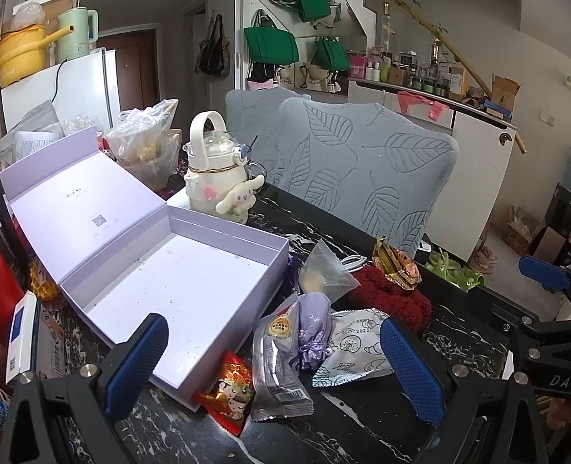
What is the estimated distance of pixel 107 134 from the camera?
412 millimetres

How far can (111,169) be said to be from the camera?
14.93 inches

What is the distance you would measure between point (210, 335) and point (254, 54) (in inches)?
76.79

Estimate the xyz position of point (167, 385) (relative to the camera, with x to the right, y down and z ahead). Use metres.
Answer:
(-0.097, 0.128, 0.167)

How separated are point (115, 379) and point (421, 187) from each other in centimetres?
52.1

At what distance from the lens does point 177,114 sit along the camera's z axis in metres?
3.063

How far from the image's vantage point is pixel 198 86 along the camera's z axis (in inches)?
97.59

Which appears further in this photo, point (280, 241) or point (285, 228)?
point (285, 228)

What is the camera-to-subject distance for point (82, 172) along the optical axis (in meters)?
0.345

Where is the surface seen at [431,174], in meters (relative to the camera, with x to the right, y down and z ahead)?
(0.280, -0.111, 0.424)

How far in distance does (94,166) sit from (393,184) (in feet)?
1.927

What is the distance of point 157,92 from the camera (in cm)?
304.3

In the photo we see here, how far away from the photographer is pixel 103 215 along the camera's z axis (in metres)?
0.314

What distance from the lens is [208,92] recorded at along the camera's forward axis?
2288mm

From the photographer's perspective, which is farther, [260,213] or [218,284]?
[260,213]

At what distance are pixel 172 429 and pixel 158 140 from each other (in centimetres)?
53.9

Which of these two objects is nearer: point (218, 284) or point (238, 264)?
point (218, 284)

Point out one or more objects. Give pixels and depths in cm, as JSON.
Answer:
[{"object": "red snack packet", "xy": [228, 393], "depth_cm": 18.1}, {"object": "silver sachet", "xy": [276, 371], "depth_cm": 18.6}, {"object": "black marble table", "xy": [314, 450], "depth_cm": 16.3}, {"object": "open lilac box", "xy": [185, 276], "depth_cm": 33.3}]
